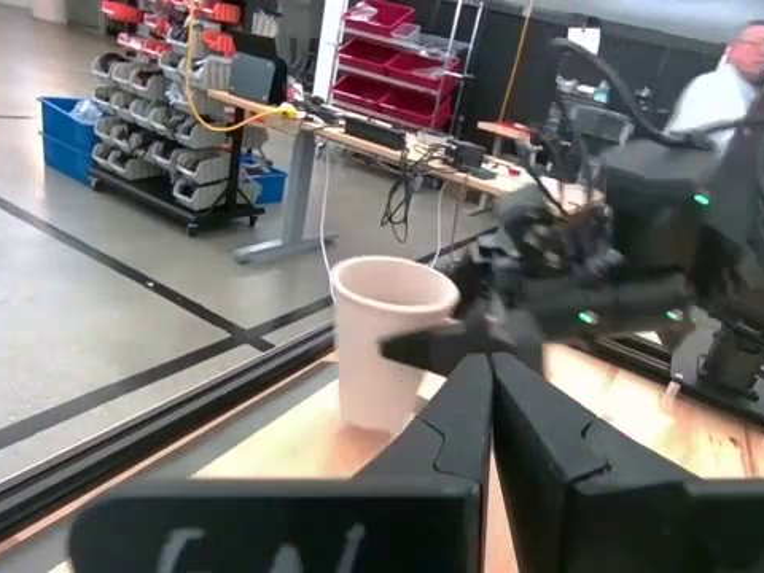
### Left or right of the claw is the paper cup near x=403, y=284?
Left

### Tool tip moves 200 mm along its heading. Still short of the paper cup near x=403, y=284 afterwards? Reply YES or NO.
YES

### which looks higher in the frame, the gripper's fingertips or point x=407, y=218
Point x=407, y=218

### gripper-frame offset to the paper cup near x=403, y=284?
43 mm left, 73 mm down and 272 mm forward

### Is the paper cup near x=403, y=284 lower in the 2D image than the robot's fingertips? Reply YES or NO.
NO

